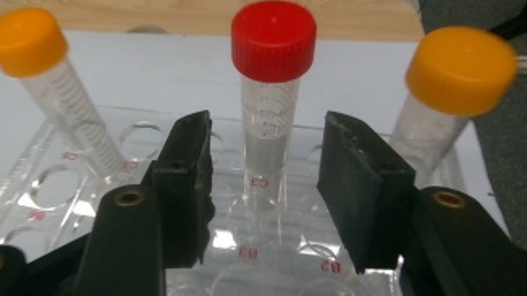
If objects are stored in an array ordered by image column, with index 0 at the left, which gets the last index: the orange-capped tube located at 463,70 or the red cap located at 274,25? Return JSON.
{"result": "the orange-capped tube"}
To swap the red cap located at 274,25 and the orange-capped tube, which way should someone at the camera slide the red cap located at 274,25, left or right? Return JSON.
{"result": "right"}
